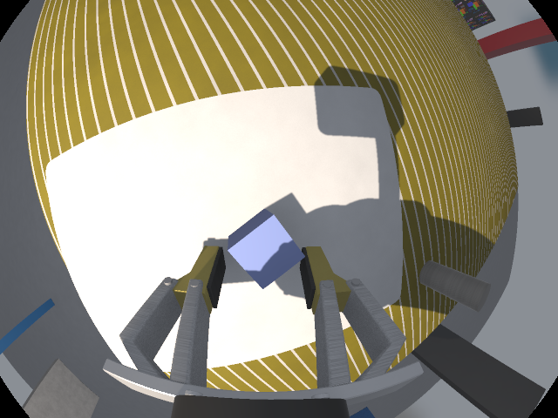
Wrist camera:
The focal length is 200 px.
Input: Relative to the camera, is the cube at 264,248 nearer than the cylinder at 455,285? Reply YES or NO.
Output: YES
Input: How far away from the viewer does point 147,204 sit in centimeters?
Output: 11.5 centimetres
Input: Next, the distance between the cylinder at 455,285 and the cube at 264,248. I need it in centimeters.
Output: 18.8 centimetres
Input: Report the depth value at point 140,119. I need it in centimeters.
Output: 10.6 centimetres
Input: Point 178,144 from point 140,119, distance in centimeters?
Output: 3.6 centimetres
